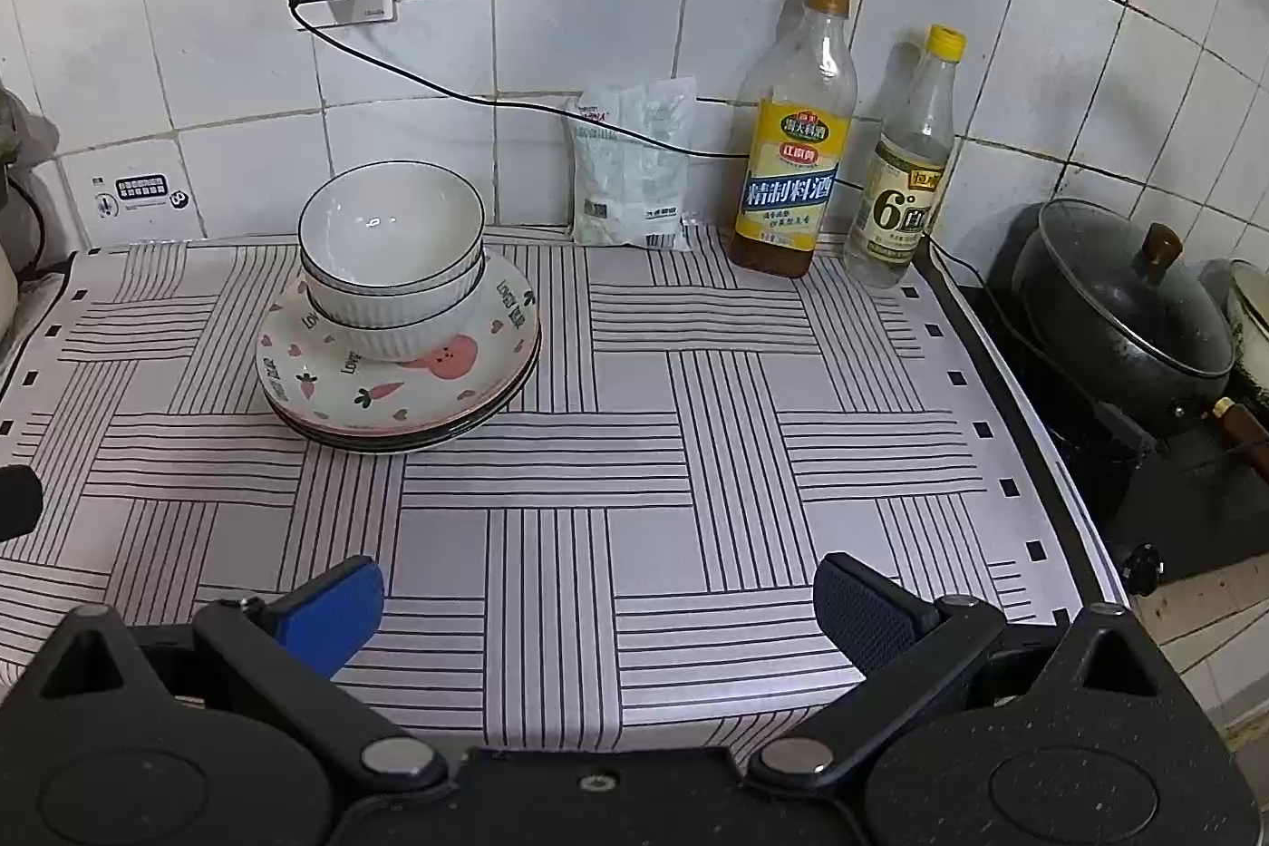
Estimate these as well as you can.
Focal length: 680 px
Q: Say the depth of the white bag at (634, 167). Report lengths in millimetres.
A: 527 millimetres.
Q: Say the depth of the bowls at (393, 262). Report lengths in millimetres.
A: 399 millimetres.
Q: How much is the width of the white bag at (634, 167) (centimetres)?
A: 9.7 centimetres.
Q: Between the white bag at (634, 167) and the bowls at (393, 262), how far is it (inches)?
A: 9.0 inches.
